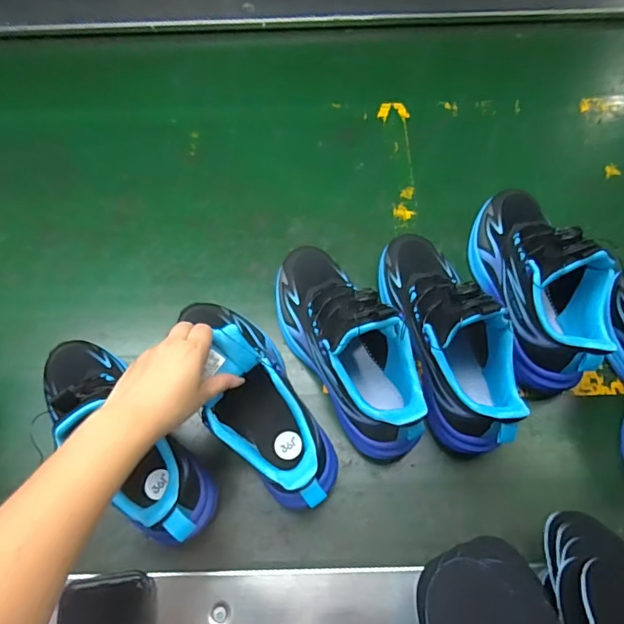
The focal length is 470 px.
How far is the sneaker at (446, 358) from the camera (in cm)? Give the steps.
Edges: (411, 234), (491, 451)
Physical size across the view: about 23.6 cm
Apparent size = sqrt((491 - 411)^2 + (451 - 234)^2) = 231 px
Depth = focal length * physical size / apparent size = 470 * 23.6 / 231 = 48.0 cm
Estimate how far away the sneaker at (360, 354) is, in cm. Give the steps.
Edges: (291, 250), (417, 443)
Physical size across the view: about 23.2 cm
Apparent size = sqrt((417 - 291)^2 + (443 - 250)^2) = 230 px
Depth = focal length * physical size / apparent size = 470 * 23.2 / 230 = 47.4 cm
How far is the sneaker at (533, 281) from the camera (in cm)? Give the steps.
Edges: (497, 193), (576, 385)
Physical size across the view: about 22.6 cm
Apparent size = sqrt((576 - 497)^2 + (385 - 193)^2) = 208 px
Depth = focal length * physical size / apparent size = 470 * 22.6 / 208 = 51.1 cm
